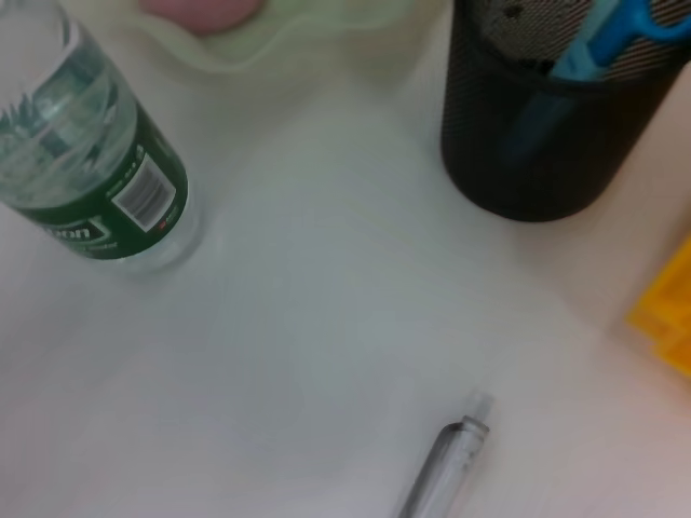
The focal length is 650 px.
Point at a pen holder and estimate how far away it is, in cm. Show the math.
Position in the image: (551, 120)
Opposite edges: (446, 100), (649, 120)
Span in pixels = √((649 − 446)² + (120 − 100)²) = 204 px
Actual span ≈ 7.3 cm
Distance = focal length × actual span / span in pixels = 650 × 7.3 / 204 = 23.3 cm
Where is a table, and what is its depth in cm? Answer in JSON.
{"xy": [313, 335], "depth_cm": 27.3}
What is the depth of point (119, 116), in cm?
21.0
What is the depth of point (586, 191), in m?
0.263
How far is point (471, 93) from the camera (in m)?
0.230
